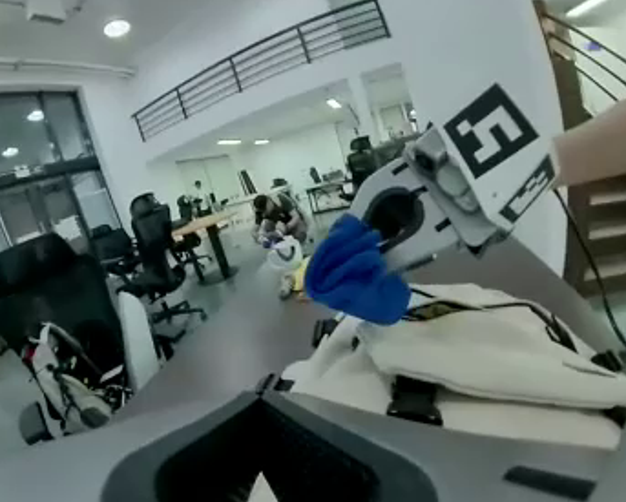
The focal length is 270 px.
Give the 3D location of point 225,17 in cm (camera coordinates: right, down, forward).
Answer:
(-158.4, -490.2, 451.6)

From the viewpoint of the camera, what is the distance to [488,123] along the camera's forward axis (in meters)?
0.17

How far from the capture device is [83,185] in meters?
4.43

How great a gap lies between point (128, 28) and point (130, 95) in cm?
197.3

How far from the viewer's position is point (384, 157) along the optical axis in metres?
2.88

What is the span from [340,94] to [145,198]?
15.784 ft

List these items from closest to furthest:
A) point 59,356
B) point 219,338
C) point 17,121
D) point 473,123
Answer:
point 473,123 < point 219,338 < point 59,356 < point 17,121

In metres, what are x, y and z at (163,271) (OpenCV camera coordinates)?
(-1.210, 0.163, 2.010)

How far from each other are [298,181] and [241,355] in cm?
767.8

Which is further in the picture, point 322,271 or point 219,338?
point 219,338

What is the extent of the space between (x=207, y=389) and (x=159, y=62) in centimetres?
732.8

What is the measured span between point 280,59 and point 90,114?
4.20 meters

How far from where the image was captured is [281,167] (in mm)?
7874

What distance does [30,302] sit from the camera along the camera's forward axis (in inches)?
27.19

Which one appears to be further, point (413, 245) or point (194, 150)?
point (194, 150)

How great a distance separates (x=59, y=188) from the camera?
154.42 inches

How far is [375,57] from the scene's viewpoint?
4.28m

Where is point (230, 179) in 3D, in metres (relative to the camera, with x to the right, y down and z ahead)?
(-2.622, -2.357, 8.517)

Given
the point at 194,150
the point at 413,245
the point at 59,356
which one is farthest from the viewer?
the point at 194,150

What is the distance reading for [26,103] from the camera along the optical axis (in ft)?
10.46

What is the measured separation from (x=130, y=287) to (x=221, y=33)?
5.58 meters

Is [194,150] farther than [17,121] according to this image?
Yes

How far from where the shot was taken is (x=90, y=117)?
4.37 m
